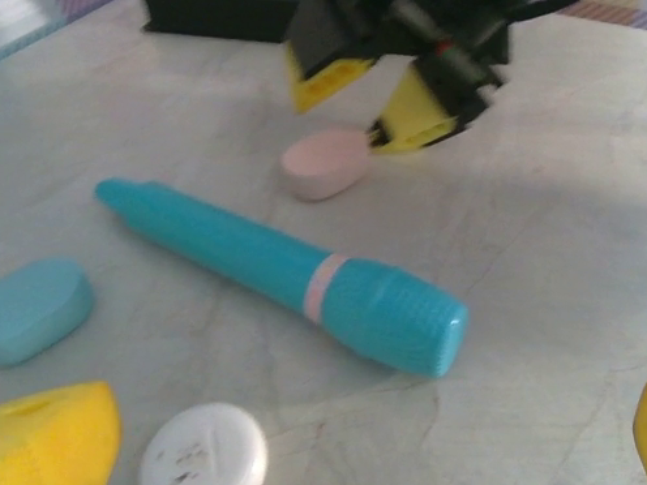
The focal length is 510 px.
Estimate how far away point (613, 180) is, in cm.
34.6
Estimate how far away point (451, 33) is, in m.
0.28
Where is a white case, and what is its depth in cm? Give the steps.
Location: (205, 464)
Edge pixels: (140, 466), (268, 466)
Apparent size = 268 - 140 = 128 px
True size: about 5.0 cm
Depth = focal length * true size / apparent size = 510 * 5.0 / 128 = 19.9 cm
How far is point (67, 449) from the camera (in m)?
0.08
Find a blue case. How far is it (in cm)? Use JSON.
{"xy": [21, 309], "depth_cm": 24.6}
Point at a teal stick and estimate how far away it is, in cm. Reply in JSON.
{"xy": [288, 275], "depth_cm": 24.9}
